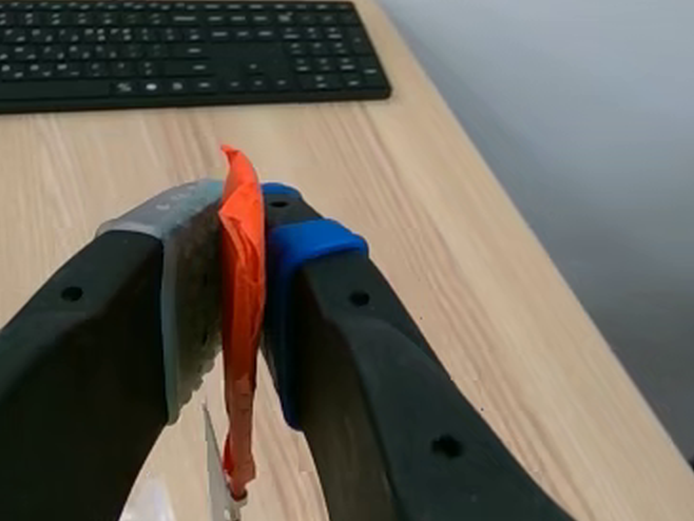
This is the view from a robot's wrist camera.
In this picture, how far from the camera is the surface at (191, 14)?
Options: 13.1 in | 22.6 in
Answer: 22.6 in
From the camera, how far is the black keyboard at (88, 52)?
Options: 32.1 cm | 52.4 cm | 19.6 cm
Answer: 52.4 cm
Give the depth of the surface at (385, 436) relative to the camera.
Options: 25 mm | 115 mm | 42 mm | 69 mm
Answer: 69 mm
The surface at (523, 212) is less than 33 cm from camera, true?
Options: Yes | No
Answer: No
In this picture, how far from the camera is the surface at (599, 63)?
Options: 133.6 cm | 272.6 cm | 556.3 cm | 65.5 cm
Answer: 65.5 cm
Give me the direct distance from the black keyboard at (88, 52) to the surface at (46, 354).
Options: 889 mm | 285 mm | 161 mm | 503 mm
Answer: 503 mm
